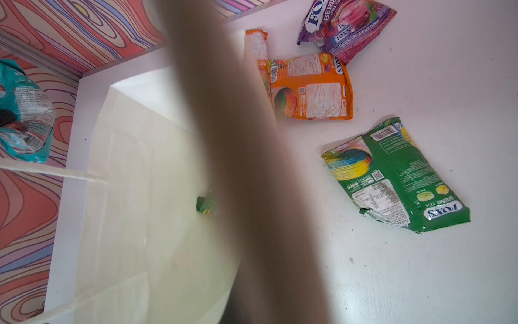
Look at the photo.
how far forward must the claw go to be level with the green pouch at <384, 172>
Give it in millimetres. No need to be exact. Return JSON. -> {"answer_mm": 169}
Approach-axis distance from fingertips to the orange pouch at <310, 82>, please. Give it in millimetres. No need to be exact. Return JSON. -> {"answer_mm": 291}
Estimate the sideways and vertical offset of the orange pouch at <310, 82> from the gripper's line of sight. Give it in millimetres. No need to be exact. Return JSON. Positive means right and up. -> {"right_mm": 116, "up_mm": 58}
